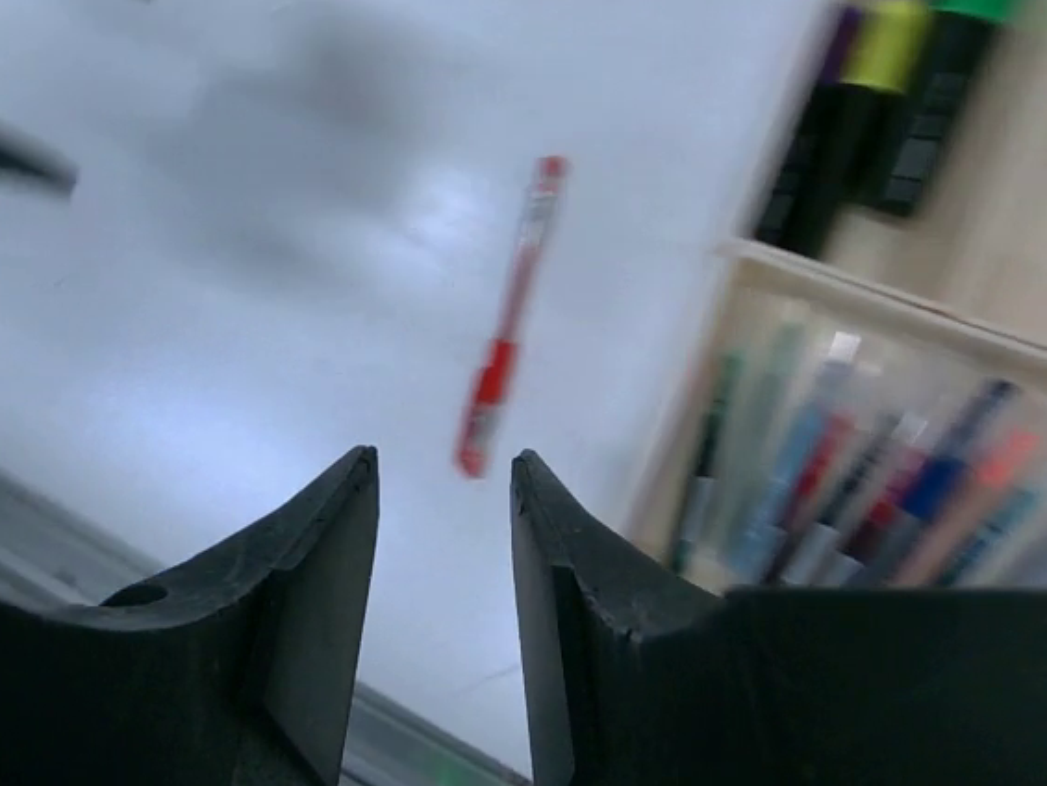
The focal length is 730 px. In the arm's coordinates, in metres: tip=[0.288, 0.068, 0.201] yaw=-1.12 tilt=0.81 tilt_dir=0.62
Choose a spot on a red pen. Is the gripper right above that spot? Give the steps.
Red pen: at (488, 395)
Where the gripper would land: (529, 383)
Offset right in the image ≈ -0.019 m
Offset up in the image ≈ -0.007 m
Image right, in the arm's axes = (cos(yaw), sin(yaw)) = (cos(-1.12), sin(-1.12)) = (0.436, -0.900)
Image up, in the arm's axes = (-sin(yaw), cos(yaw)) = (0.900, 0.436)
Move = offset right × image right + offset up × image up = -0.019 × (0.436, -0.900) + (-0.007) × (0.900, 0.436) = (-0.015, 0.014) m
Target = tip + move = (0.288, 0.068) + (-0.015, 0.014) = (0.273, 0.082) m
Length of the move = √((-0.015)² + 0.014²) = 0.021 m
Lined up (within 0.02 m)? 0.021 ≥ 0.02, so no
